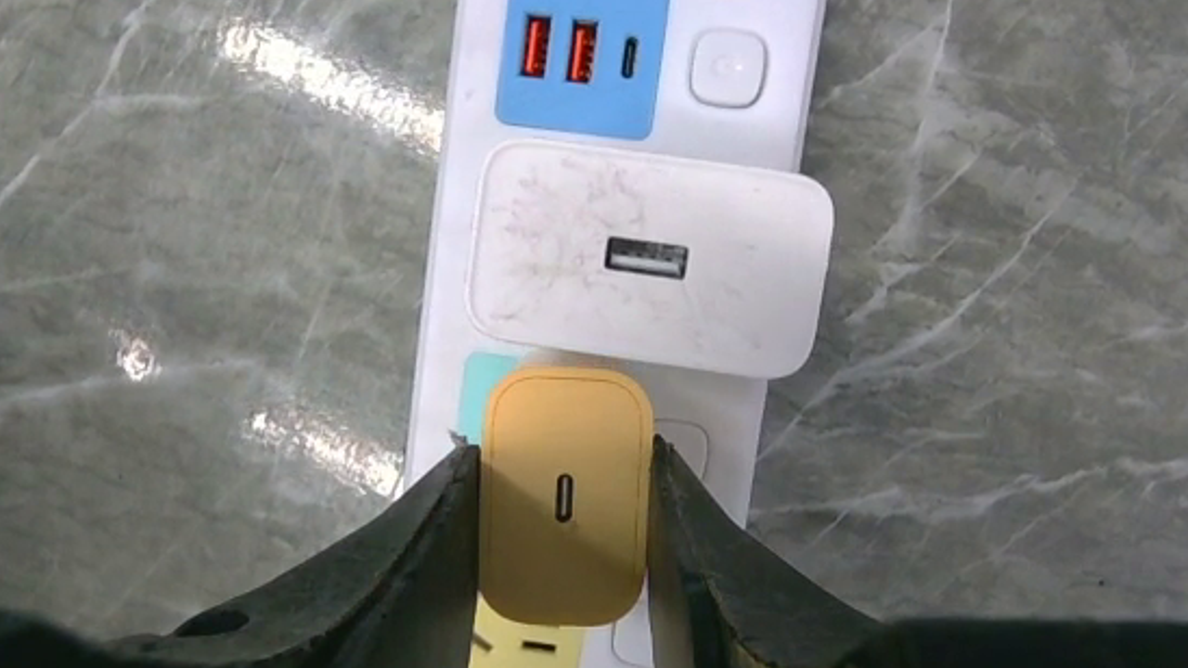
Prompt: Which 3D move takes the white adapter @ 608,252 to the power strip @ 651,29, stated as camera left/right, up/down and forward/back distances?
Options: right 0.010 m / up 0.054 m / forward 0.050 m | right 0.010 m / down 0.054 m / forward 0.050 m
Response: right 0.010 m / up 0.054 m / forward 0.050 m

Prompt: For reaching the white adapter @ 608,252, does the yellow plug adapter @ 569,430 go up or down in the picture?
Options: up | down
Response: up

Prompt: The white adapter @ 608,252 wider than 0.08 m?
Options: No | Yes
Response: No

